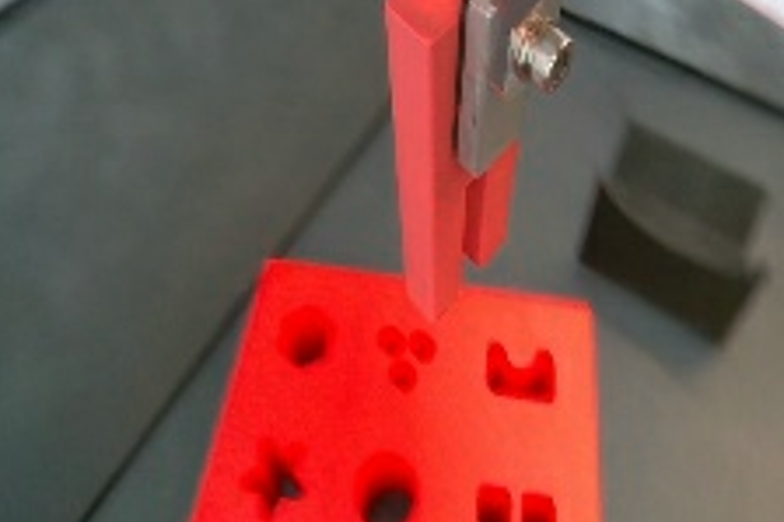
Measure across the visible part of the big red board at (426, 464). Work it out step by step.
Actual span ~ 23.0 cm
Edge pixels: (208, 464), (596, 464)
Apparent span = 596 - 208 = 388 px
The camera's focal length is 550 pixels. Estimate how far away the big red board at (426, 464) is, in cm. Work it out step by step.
Depth = focal length * actual span / apparent span = 550 * 23.0 / 388 = 32.6 cm
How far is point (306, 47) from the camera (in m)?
0.479
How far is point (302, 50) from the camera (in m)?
0.477
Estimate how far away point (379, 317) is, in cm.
37.2
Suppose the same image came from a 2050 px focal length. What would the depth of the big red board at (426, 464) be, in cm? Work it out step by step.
Depth = focal length * actual span / apparent span = 2050 * 23.0 / 388 = 121.5 cm
